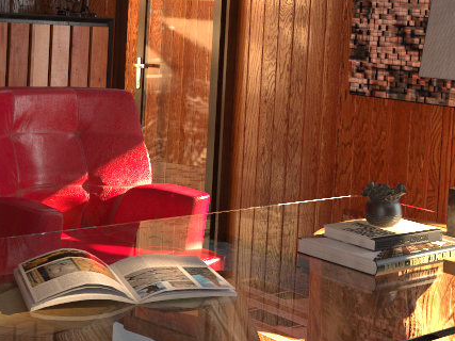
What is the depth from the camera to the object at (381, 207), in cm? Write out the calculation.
Opposite edges: (383, 183), (383, 228)
True size across the line of sight ≈ 11.7 cm
Apparent size = 228 - 183 = 45 px
Focal length ≈ 940 px
Distance = focal length × true size / apparent size = 940 × 11.7 / 45 = 244.4 cm
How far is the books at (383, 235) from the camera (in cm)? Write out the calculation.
Opposite edges: (324, 235), (443, 235)
True size across the line of sight ≈ 31.4 cm
Apparent size = 443 - 324 = 119 px
Distance = focal length × true size / apparent size = 940 × 31.4 / 119 = 248.0 cm
